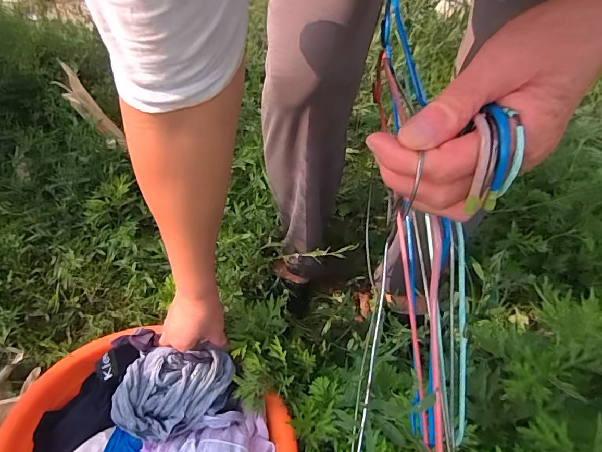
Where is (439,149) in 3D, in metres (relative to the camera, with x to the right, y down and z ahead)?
(0.071, -0.039, 0.228)

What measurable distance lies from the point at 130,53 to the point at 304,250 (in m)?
0.447

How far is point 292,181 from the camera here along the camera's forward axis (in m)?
0.558

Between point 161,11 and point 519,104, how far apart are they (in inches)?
7.42

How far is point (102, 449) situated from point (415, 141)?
0.489 metres

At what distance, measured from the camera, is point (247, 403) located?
47.7cm

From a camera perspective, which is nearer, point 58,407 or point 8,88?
point 58,407

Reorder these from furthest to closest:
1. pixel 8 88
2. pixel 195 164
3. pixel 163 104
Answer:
pixel 8 88 > pixel 195 164 > pixel 163 104

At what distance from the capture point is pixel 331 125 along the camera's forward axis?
48.7cm

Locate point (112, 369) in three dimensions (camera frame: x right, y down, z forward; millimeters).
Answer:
(-239, 182, 464)

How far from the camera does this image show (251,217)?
0.674 m

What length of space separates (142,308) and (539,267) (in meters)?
0.729

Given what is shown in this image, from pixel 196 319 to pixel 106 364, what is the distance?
0.140 meters

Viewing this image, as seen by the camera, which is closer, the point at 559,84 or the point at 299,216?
the point at 559,84

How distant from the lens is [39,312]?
0.578 m

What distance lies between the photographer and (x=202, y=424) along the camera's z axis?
463 mm

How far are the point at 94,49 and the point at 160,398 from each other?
0.880m

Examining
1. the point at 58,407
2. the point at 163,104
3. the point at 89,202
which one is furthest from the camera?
the point at 89,202

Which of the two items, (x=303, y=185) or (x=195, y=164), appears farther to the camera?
(x=303, y=185)

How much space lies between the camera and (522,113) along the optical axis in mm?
220

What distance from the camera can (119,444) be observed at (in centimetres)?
44.3

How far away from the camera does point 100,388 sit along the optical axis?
0.486m

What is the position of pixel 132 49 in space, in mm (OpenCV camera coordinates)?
(-101, -103, 239)
